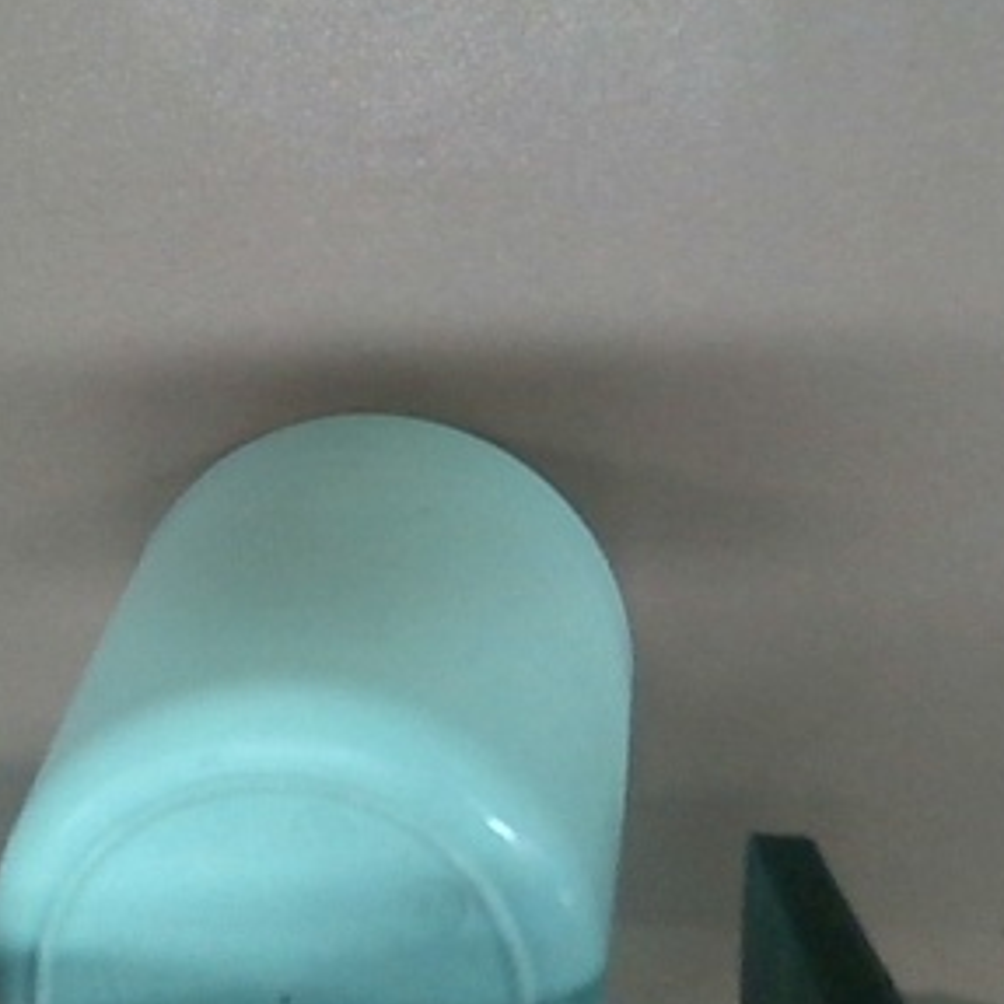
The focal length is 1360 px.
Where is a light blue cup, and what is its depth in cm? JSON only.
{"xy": [306, 897], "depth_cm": 11.6}
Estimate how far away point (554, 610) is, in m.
0.160
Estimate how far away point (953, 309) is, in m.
0.190
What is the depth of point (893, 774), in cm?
20.0
